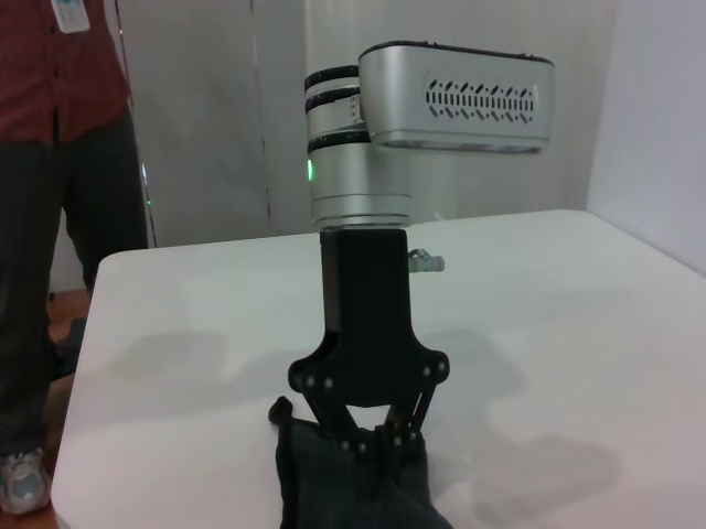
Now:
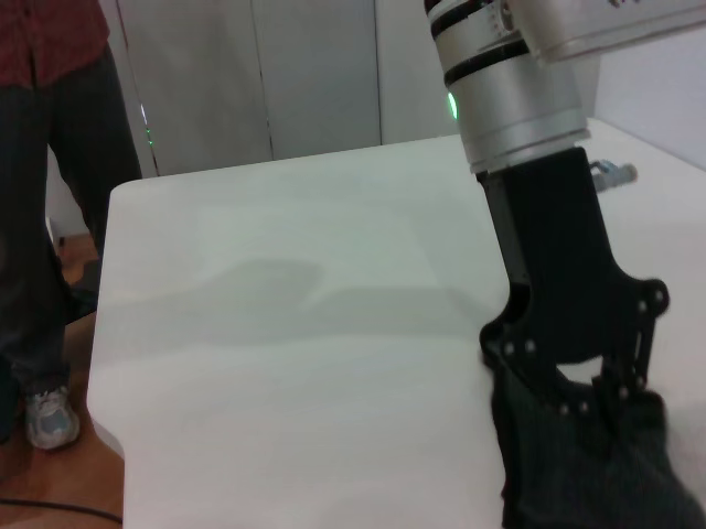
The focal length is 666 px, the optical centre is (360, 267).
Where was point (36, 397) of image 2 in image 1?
[11, 458]
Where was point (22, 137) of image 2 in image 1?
[21, 195]
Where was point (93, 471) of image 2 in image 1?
out of view
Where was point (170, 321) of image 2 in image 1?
[149, 402]
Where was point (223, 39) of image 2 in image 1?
[228, 108]
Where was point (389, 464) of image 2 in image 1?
out of view
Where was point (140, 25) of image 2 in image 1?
[148, 91]
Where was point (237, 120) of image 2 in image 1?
[237, 186]
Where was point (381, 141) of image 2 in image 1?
hidden
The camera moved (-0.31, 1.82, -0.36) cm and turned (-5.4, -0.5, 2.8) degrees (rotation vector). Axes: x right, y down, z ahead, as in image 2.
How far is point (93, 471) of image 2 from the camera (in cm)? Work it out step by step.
Match in image 1: out of view, so can't triangulate
Depth ~ 134.6 cm
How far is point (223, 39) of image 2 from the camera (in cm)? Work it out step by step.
Match in image 1: (228, 108)
Lens distortion: small
Corrected for the turn = (228, 108) rotated by (5.4, 0.5, -2.8) degrees = (221, 47)
Parallax in y = 47 - 39 = 8 px, too small to triangulate
Depth ~ 181.2 cm
